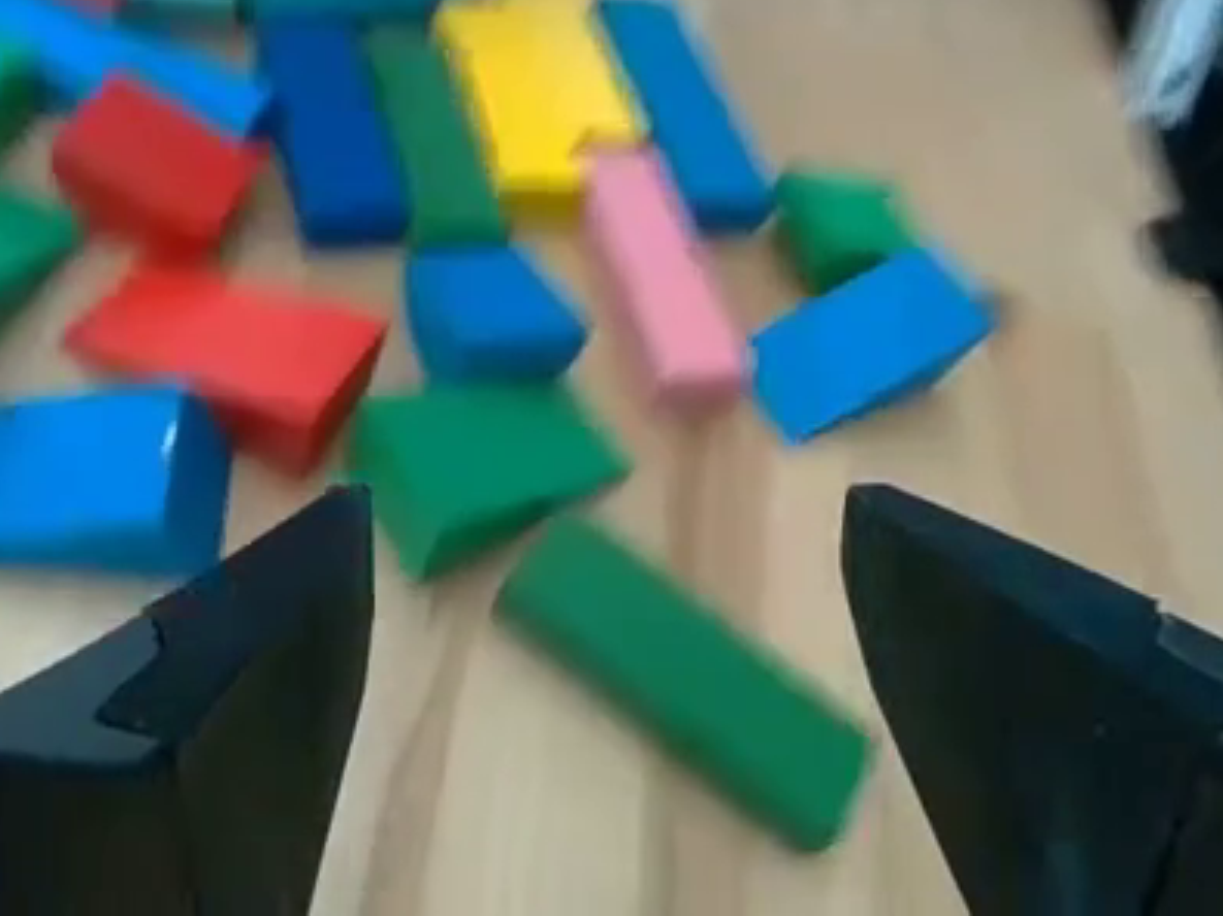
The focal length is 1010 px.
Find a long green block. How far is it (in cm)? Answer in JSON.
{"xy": [685, 685], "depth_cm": 18.3}
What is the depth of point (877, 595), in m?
0.095
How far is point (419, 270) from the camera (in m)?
0.217
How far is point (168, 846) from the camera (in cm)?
6.1
